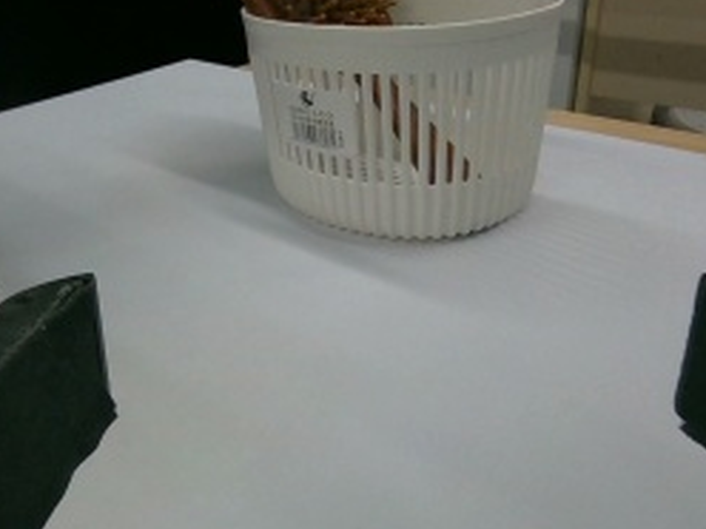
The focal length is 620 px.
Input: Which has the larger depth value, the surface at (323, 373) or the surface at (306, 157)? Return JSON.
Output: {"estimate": "surface at (306, 157)"}
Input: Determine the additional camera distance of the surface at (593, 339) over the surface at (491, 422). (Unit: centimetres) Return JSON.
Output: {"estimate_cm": 3.4}
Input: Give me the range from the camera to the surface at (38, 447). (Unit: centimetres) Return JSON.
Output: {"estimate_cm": 7.1}
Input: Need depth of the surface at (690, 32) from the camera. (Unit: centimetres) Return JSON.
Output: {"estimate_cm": 126.9}
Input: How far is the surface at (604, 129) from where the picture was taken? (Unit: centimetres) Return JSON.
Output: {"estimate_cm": 47.0}
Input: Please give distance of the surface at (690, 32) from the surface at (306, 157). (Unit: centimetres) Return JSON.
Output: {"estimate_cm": 127.5}
